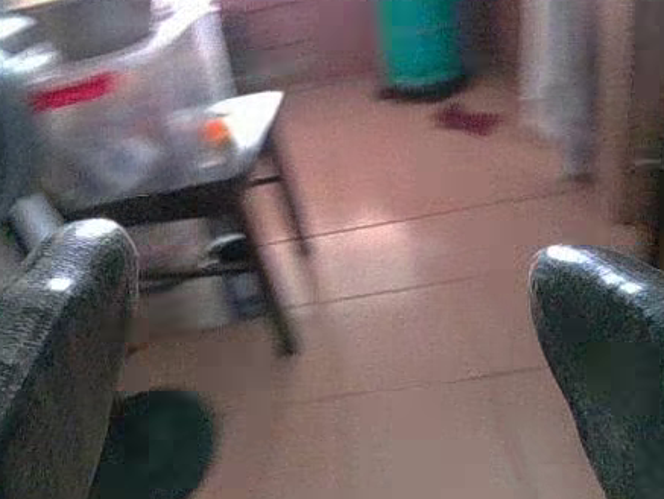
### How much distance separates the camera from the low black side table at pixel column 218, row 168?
106.0 cm

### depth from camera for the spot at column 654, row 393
7.3 cm

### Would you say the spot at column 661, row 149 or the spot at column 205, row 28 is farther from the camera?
The spot at column 205, row 28

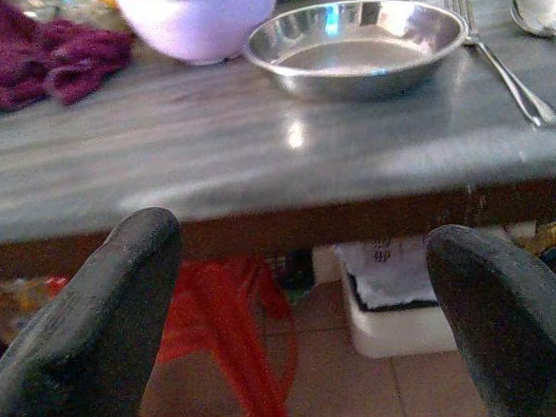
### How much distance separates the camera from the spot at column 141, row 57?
38.8 cm

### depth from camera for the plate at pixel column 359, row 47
31.2 cm

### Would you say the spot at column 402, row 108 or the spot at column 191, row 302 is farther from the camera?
The spot at column 191, row 302

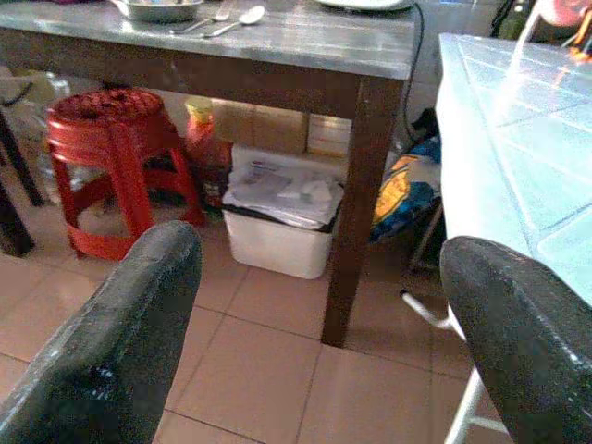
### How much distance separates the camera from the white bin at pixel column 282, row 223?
102.2 cm

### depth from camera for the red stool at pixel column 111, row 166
92.7 cm

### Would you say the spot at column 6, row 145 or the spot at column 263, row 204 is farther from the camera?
The spot at column 6, row 145

